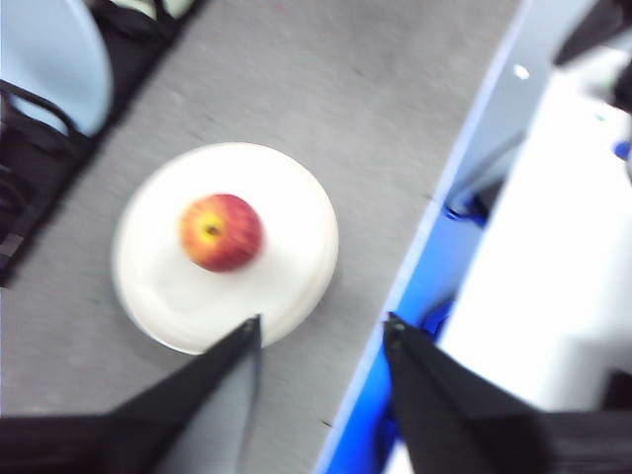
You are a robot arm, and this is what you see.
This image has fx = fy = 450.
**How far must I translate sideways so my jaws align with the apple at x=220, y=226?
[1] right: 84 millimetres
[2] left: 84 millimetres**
2

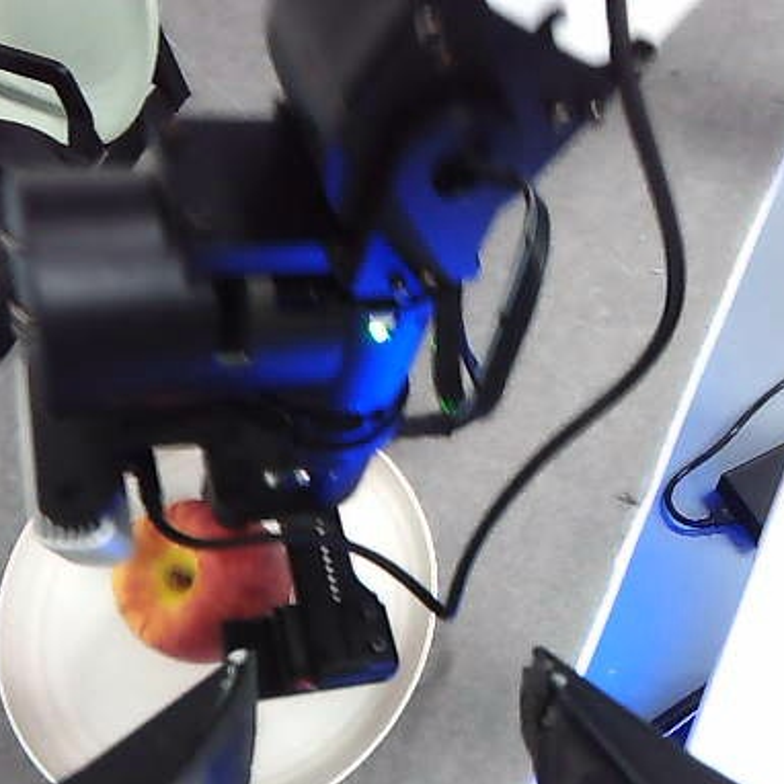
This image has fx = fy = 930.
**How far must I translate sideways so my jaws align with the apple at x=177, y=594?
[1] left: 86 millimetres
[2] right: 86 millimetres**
1

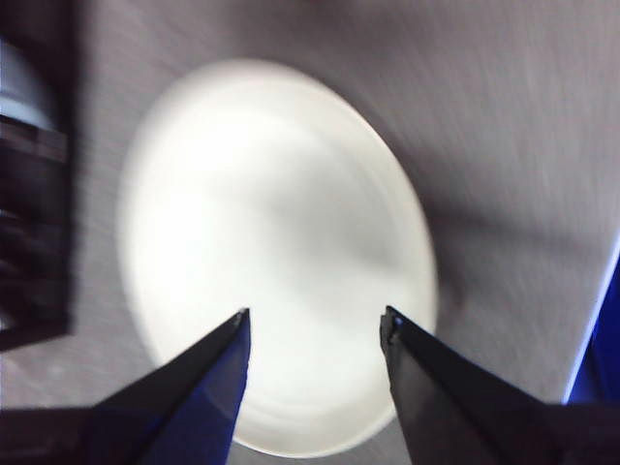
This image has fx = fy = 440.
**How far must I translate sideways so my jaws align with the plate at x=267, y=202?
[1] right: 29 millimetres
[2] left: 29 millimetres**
2

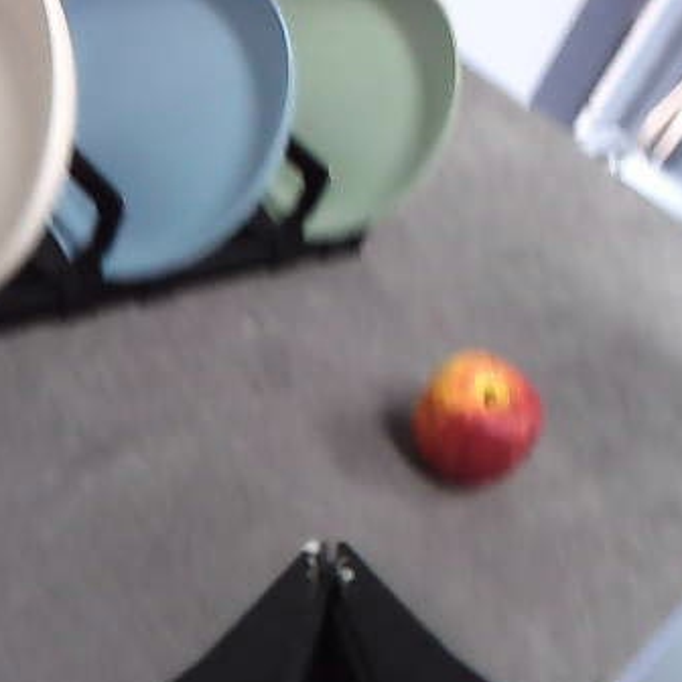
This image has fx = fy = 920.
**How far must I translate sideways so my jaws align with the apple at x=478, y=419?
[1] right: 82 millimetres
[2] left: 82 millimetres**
1

